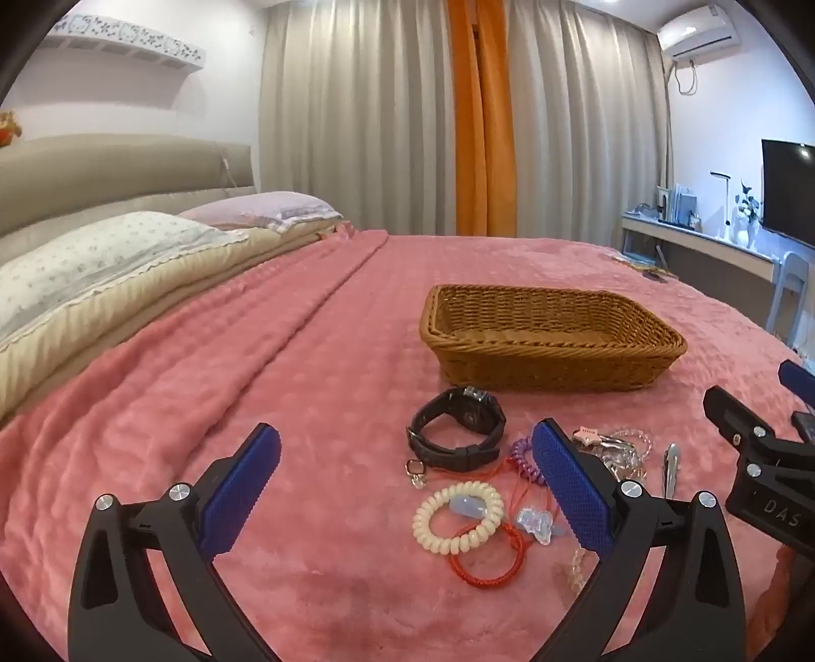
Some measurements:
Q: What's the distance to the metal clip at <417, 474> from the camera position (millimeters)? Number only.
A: 202
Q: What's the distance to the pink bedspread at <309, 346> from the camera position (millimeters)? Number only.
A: 386
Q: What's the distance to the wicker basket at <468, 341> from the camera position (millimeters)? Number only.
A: 251
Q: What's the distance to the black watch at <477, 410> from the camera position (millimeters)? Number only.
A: 227
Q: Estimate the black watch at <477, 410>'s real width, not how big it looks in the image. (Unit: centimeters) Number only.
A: 7.0
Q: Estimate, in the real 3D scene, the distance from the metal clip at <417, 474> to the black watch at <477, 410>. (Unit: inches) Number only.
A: 2.6
